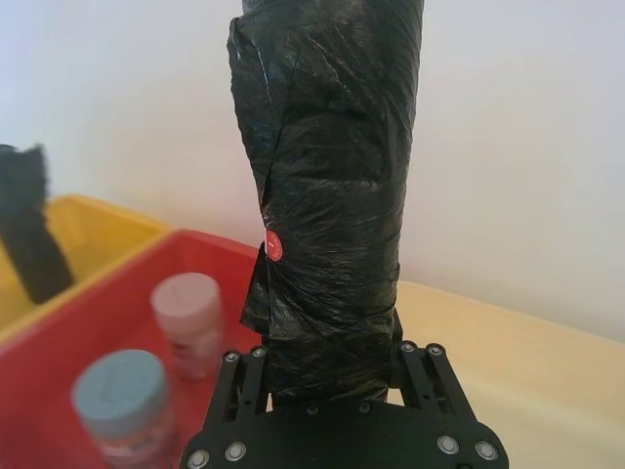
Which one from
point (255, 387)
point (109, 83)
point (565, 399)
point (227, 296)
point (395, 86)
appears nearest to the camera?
point (395, 86)

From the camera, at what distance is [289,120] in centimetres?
9.4

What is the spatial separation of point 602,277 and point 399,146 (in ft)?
0.920

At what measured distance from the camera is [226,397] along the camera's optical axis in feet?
0.411

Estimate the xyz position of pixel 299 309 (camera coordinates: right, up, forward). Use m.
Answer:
(-0.005, -0.024, 0.123)

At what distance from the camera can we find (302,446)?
10.0 centimetres

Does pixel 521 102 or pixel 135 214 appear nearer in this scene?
pixel 521 102

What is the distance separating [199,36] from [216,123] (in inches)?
3.68

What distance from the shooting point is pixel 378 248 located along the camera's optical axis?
11.4 centimetres

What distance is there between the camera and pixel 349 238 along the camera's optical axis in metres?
0.109

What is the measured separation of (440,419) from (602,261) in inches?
10.10

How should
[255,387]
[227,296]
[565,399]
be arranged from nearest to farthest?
[255,387], [565,399], [227,296]

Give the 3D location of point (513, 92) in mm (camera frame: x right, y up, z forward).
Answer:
(139, 100, 267)

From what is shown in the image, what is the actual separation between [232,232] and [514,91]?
37.2cm

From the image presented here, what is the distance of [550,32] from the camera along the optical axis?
0.783ft

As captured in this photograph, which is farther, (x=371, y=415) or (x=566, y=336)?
(x=566, y=336)

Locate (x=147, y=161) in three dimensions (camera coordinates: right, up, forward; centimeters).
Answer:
(-24.2, 10.6, 55.4)

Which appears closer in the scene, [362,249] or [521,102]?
[362,249]

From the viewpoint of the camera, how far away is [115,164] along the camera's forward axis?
589 mm

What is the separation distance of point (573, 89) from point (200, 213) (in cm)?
45.0

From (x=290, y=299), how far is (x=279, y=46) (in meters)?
0.073

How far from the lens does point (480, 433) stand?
0.101 m

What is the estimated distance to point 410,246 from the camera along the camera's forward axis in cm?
38.0
